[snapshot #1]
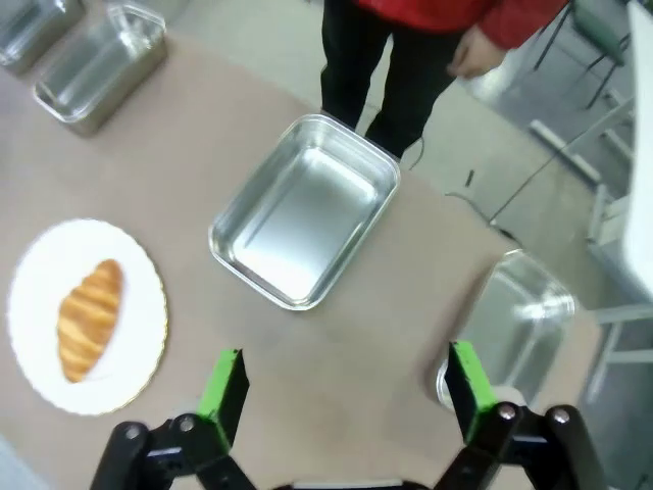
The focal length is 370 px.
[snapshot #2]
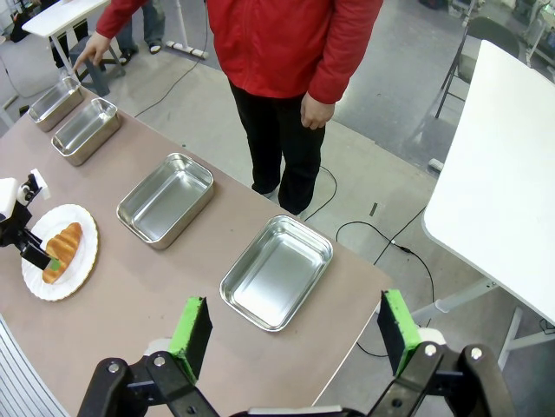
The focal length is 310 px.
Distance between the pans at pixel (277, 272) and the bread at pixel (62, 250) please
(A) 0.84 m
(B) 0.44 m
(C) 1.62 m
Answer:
B
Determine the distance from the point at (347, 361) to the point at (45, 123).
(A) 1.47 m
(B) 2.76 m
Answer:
A
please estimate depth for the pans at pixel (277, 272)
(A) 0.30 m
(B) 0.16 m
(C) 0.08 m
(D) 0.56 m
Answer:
D
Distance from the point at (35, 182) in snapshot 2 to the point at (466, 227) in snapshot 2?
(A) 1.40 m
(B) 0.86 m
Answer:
B
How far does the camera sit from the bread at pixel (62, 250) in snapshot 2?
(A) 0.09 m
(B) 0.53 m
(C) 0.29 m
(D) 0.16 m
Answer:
B
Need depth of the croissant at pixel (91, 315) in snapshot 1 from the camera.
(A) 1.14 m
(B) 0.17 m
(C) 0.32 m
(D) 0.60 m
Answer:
C
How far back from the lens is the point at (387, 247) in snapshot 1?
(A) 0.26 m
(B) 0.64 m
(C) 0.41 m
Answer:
C
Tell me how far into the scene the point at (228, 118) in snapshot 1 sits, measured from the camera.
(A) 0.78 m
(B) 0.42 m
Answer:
B
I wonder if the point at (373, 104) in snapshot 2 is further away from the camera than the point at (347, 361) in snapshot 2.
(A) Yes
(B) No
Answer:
A
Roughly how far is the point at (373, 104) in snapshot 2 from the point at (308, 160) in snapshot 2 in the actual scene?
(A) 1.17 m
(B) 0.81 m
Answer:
A
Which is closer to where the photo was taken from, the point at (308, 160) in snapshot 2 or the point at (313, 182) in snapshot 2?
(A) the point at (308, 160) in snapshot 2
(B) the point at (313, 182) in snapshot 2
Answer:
A
